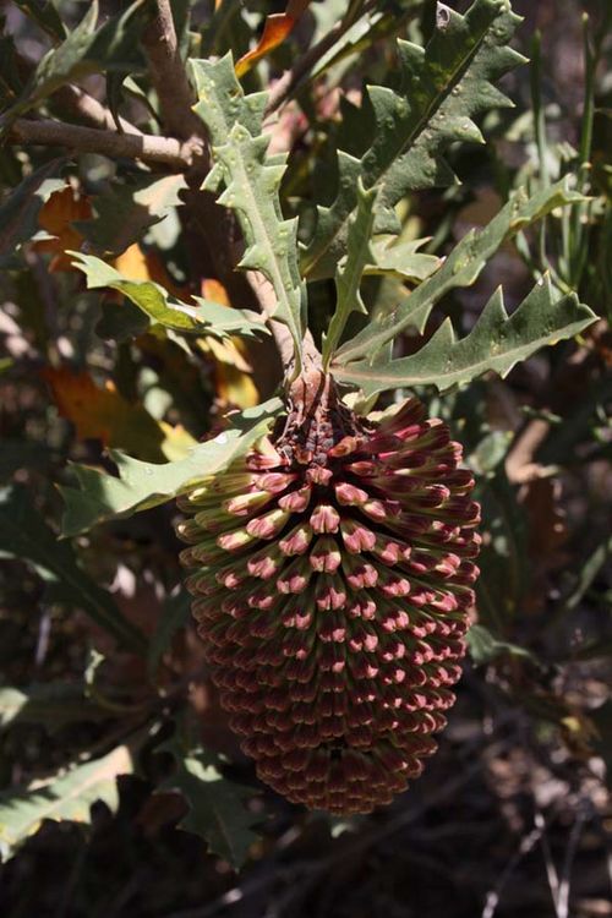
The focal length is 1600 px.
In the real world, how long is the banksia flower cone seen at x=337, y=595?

Approx. 3.7 inches.

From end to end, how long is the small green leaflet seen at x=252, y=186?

Approx. 2.6 inches.

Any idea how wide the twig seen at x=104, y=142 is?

Approx. 0.2 inches.

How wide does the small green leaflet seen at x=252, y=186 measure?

Approx. 0.6 inches.

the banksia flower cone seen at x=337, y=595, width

Approx. 2.4 inches.

